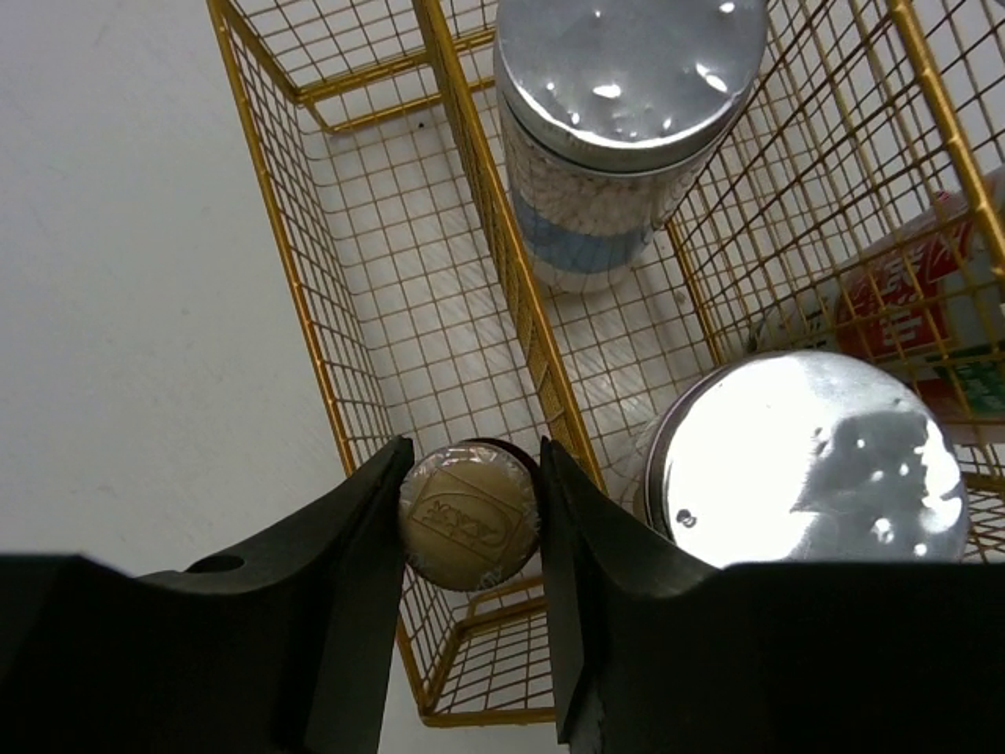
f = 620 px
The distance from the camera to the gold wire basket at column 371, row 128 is 0.322 metres.
